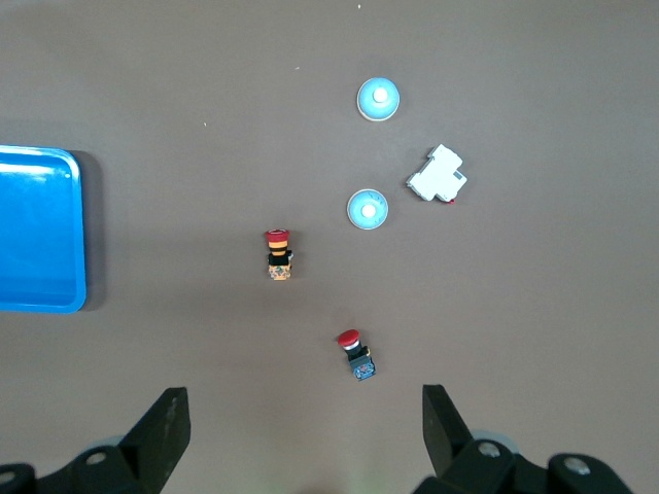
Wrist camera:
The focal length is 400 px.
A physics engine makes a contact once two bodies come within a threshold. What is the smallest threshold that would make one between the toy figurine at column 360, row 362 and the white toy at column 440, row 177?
9.3 in

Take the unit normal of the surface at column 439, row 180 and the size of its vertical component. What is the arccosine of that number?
1 degree

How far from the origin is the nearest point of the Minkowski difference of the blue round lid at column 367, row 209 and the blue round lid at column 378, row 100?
4.2 in

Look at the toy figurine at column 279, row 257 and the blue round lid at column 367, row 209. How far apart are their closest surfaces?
3.8 in

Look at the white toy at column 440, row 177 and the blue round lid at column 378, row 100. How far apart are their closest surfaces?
3.2 in

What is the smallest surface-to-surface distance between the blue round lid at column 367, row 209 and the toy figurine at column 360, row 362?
6.6 in

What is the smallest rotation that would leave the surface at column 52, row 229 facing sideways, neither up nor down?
89 degrees

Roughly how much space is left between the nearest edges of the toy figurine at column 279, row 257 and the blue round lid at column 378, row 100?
8.3 in

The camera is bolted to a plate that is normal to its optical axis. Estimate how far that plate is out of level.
9 degrees

